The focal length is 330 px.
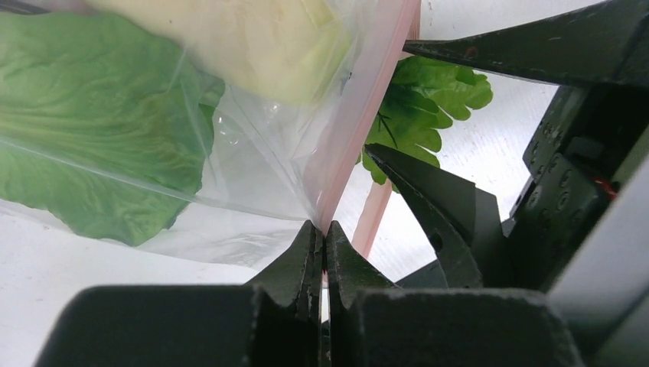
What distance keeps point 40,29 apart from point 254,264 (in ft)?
0.842

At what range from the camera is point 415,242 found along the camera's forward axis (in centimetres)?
33.1

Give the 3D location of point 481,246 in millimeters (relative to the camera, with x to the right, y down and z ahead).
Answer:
(60, 20, 122)

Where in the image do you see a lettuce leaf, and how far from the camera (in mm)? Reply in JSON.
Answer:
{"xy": [92, 115], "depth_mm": 251}

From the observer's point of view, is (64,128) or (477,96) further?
(64,128)

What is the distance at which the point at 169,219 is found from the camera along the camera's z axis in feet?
0.970

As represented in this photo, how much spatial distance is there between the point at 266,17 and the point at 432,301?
9.84 inches

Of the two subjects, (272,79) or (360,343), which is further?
(272,79)

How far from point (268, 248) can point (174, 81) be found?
0.171 metres

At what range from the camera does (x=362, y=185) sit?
0.980ft

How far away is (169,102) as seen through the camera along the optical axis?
0.828 ft

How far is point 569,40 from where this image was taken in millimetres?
94

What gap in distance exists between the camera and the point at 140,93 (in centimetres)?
24.9

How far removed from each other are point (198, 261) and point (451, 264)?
26.8 cm

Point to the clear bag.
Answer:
(252, 160)

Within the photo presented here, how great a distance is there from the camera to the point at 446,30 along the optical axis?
0.233m

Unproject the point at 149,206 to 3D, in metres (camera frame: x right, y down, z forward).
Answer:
(-0.154, 0.010, 0.284)

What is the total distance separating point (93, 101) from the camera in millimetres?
247

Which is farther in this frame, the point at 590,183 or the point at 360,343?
the point at 590,183
